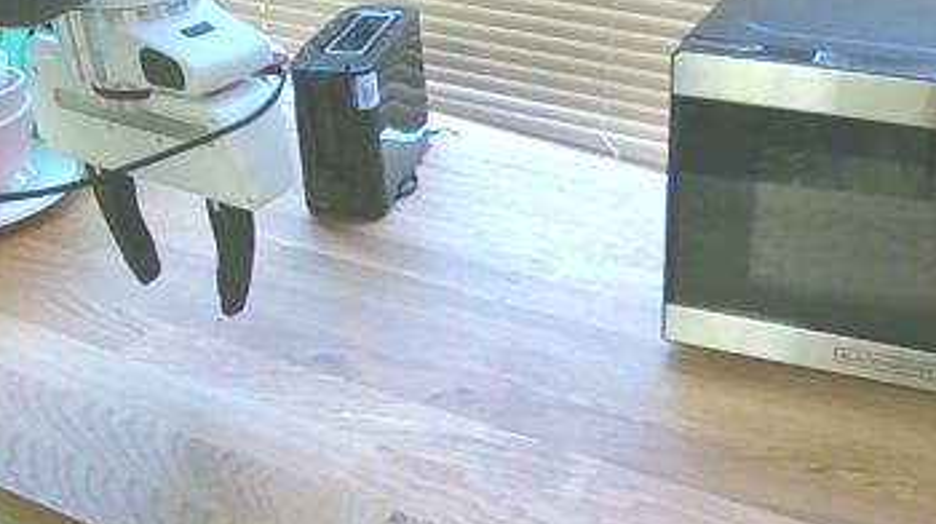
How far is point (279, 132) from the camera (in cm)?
66.1
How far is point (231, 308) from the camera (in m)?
0.73
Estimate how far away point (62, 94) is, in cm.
70.2
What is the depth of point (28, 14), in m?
0.54
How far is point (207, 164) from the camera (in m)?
0.66
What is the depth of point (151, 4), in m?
0.62
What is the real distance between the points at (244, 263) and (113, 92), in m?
0.14
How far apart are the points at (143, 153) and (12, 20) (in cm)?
15.5
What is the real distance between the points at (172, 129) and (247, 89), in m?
0.06
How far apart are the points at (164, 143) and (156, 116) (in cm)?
1.7
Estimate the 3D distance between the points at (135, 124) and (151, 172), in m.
0.03
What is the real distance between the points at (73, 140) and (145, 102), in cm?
9.5
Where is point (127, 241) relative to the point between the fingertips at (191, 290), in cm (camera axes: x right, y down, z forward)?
-4.2, -3.4, -0.9
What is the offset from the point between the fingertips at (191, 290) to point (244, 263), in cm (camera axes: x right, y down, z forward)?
5.1, -1.9, -3.5
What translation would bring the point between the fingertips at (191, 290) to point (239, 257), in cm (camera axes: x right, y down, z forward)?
5.0, -2.2, -4.3
